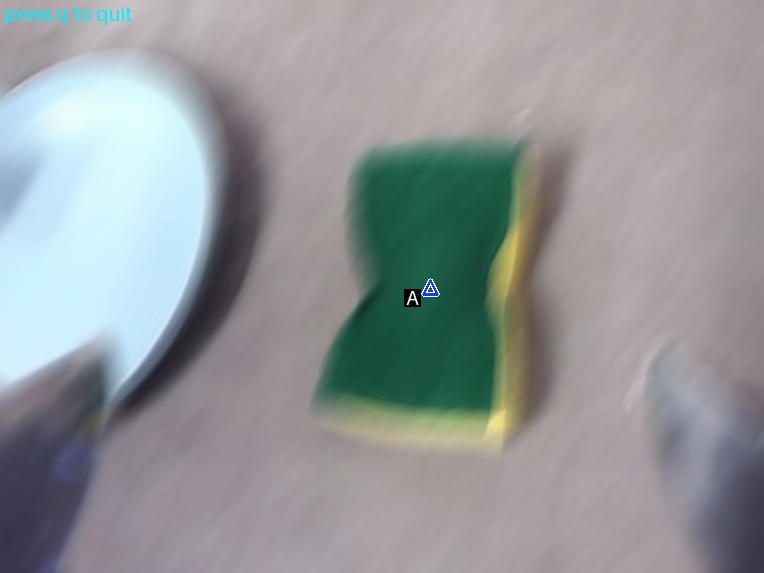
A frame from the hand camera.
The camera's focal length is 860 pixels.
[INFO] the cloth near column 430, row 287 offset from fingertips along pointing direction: 6.2 inches
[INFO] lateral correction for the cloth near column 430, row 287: right
